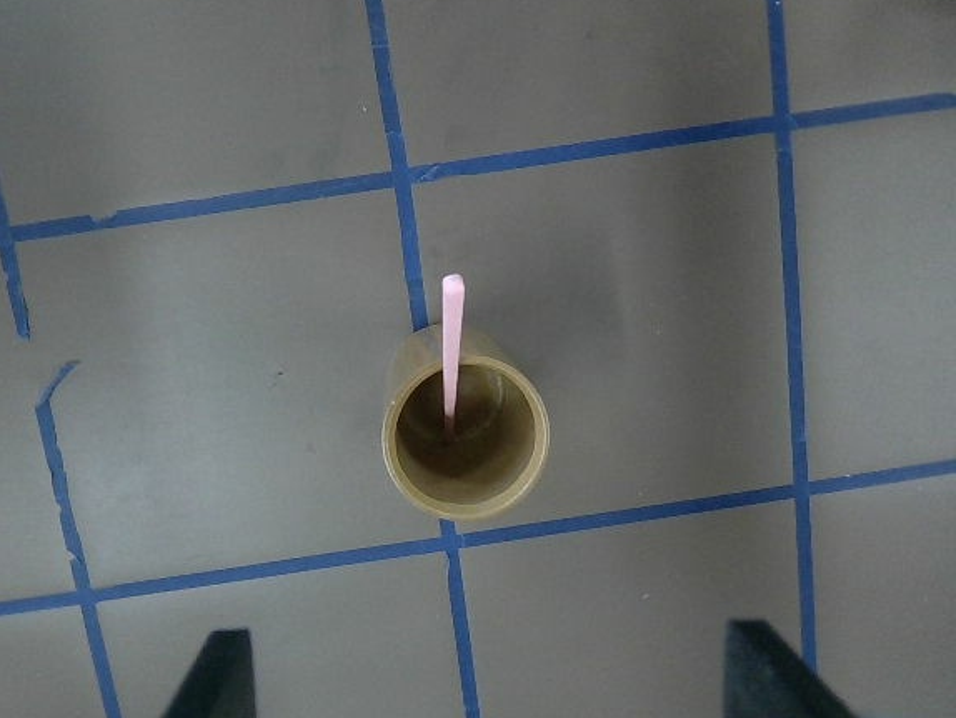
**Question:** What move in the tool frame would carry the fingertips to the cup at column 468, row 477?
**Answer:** Right 11 millimeters, then down 35 millimeters, then forward 263 millimeters.

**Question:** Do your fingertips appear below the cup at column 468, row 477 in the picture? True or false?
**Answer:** True.

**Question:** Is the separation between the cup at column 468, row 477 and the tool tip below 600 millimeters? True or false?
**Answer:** True.

